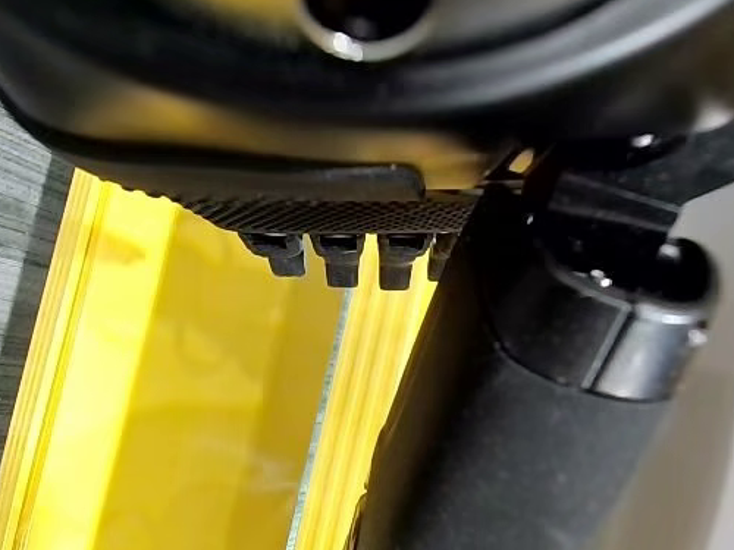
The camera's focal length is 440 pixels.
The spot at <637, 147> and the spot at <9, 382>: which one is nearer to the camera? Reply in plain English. That's the spot at <637, 147>.
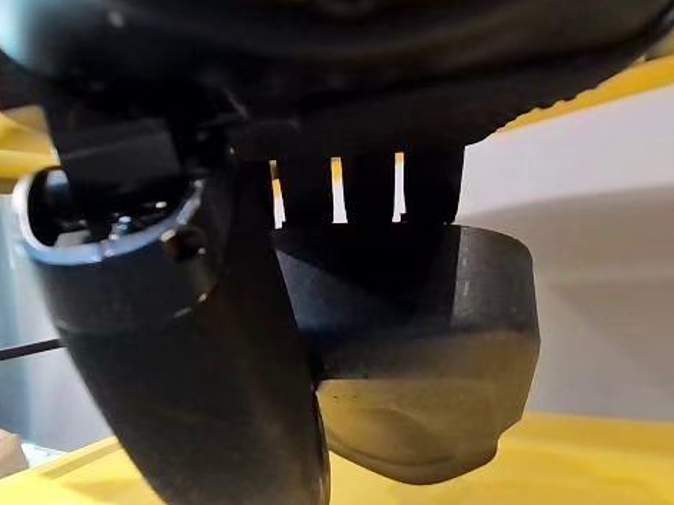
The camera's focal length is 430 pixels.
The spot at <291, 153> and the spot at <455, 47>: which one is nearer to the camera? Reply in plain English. That's the spot at <455, 47>.
